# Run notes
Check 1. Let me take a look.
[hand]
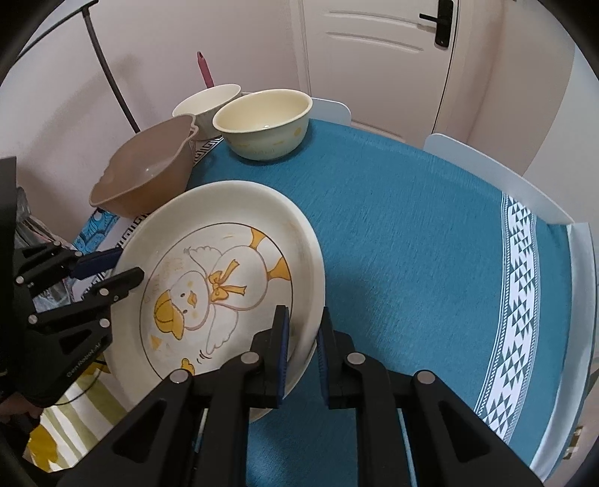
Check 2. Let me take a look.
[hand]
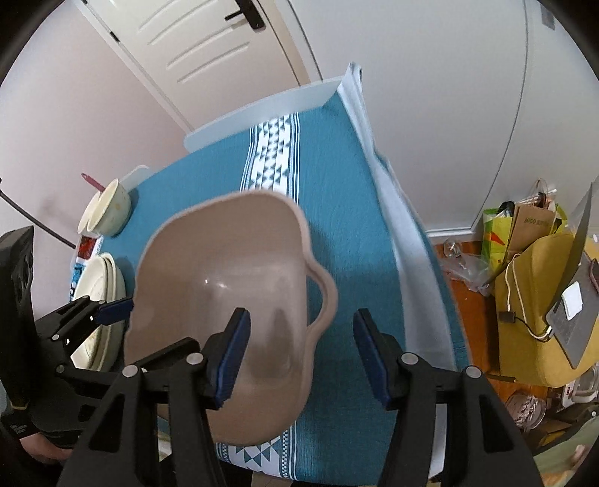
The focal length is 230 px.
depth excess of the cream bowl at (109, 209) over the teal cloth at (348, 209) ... 13 centimetres.
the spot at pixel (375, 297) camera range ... 15 centimetres.
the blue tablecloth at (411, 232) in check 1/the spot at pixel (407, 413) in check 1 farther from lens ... The blue tablecloth at (411, 232) in check 1.
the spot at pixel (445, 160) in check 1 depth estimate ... 24 centimetres.
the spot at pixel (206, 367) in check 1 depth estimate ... 13 centimetres.
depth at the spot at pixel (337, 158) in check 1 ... 25 centimetres.
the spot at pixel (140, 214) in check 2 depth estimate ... 35 centimetres.
